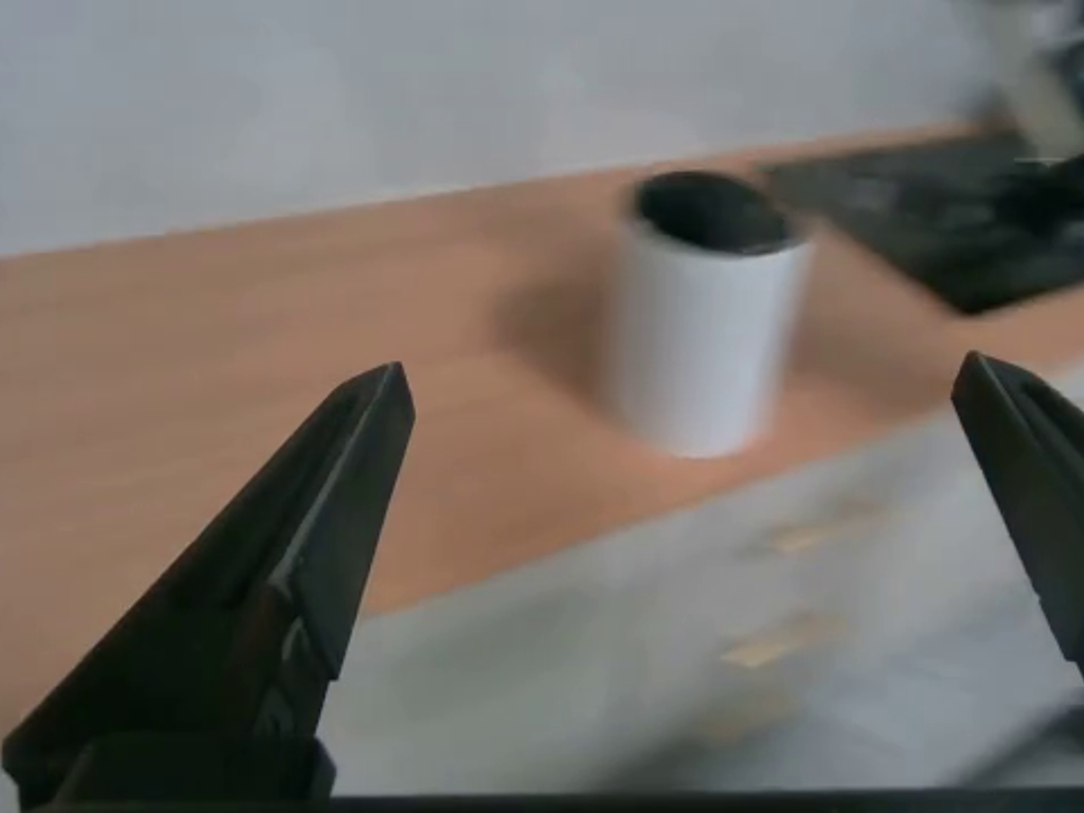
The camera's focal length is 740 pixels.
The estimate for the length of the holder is 23 cm.
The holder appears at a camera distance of 54 cm.
